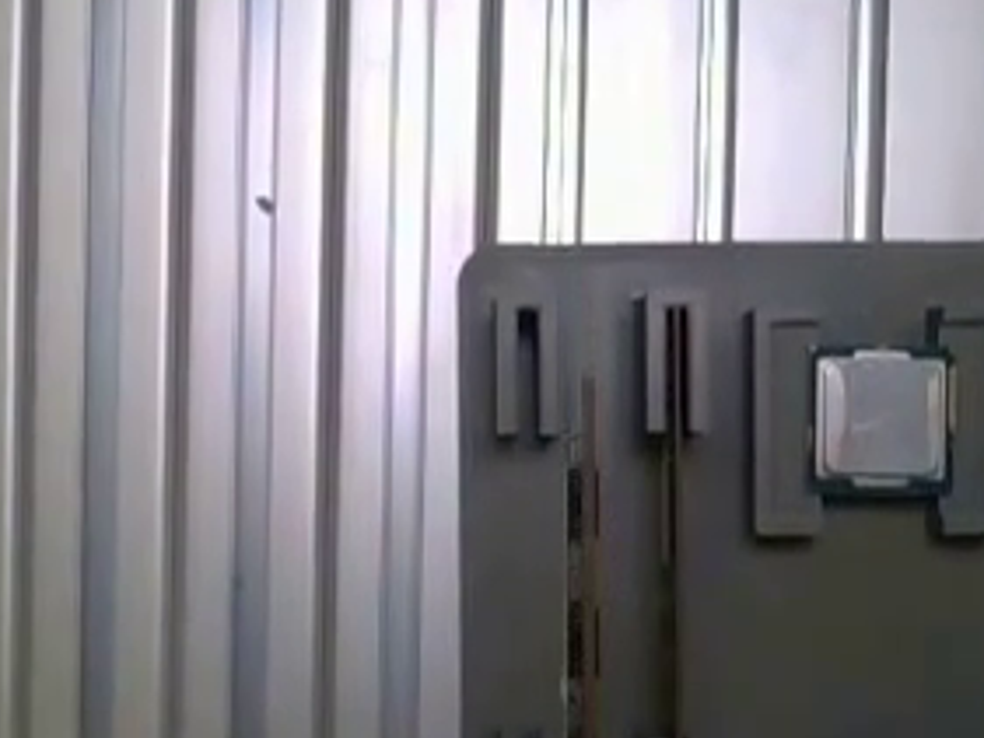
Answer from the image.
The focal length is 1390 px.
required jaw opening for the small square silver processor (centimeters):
3.3
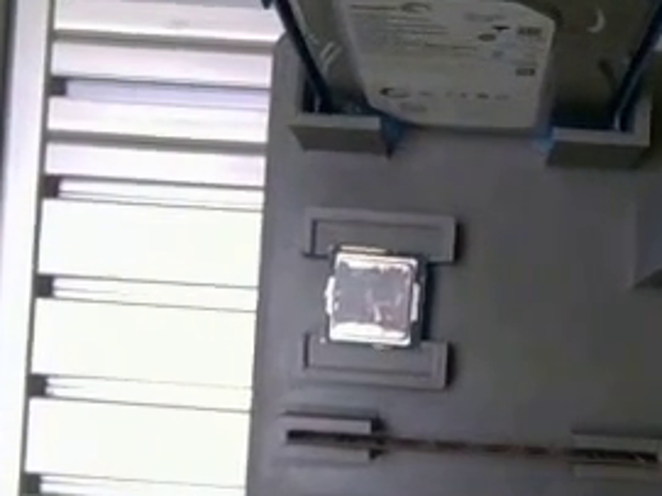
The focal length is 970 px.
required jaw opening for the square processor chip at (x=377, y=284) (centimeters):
3.6
